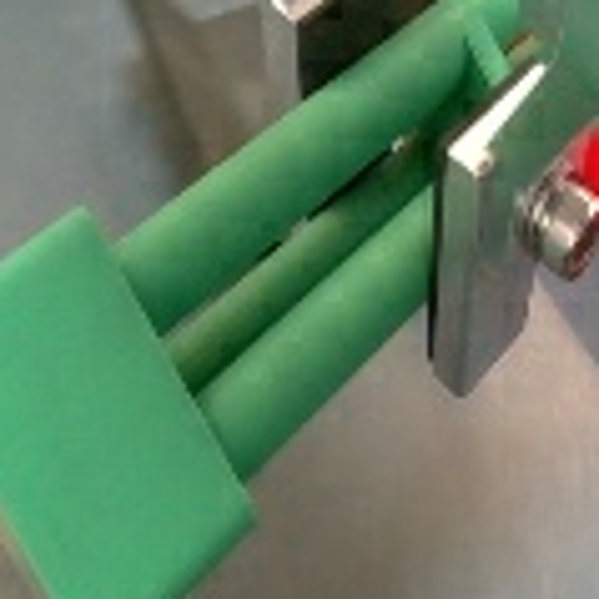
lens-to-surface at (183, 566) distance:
4.0 in
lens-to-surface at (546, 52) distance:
4.6 in
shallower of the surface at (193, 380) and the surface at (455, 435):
the surface at (193, 380)
